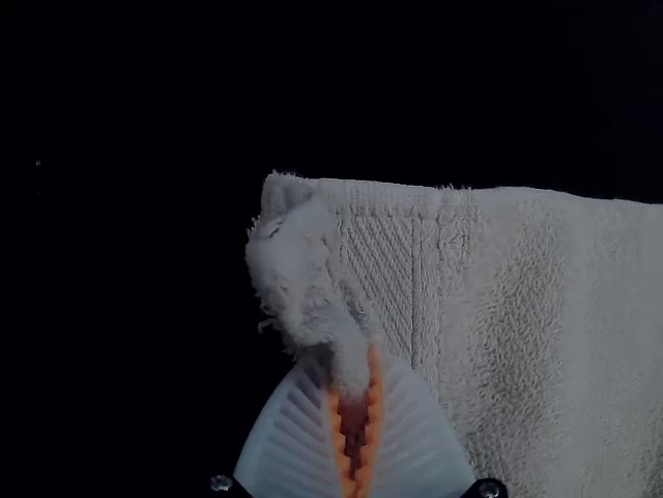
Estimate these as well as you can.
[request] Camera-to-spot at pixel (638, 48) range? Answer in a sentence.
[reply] The camera is separated from the spot at pixel (638, 48) by 11.2 in.
